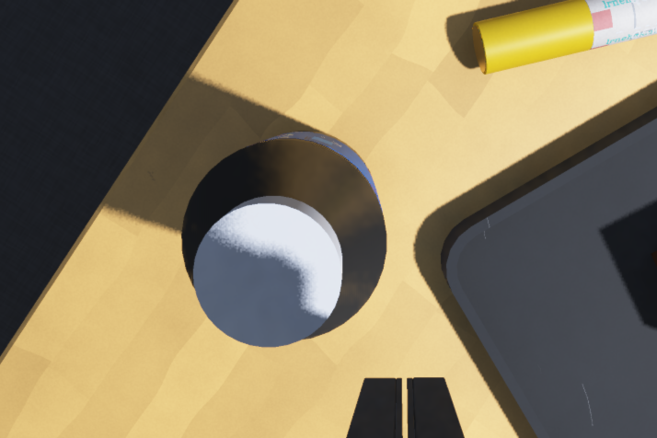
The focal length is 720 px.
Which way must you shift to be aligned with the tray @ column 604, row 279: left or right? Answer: Right for the tray @ column 604, row 279.
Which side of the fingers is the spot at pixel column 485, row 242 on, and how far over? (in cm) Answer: For the spot at pixel column 485, row 242: 3.1 centimeters right.
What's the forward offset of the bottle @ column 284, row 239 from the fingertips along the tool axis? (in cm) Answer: About 1.0 centimeters.
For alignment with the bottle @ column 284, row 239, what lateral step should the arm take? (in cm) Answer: 2.4 centimeters left to line up with the bottle @ column 284, row 239.
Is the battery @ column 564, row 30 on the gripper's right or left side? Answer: I'd say right.
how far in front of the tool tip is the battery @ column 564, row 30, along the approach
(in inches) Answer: 4.7 inches.
